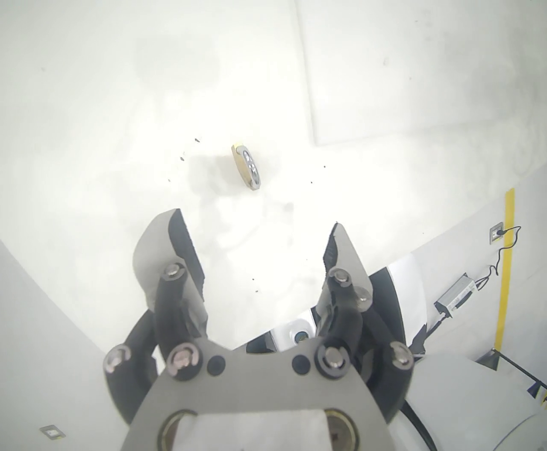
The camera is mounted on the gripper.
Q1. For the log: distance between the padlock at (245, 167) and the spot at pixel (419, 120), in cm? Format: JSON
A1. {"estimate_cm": 22.8}

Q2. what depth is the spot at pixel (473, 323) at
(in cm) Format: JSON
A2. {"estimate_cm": 140.4}

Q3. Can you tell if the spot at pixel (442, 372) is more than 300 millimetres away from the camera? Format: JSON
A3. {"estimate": true}

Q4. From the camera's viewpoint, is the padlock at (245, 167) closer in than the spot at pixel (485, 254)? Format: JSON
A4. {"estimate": true}

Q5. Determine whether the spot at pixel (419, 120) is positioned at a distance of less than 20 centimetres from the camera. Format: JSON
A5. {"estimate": false}

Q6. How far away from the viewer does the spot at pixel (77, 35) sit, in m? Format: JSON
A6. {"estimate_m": 0.154}

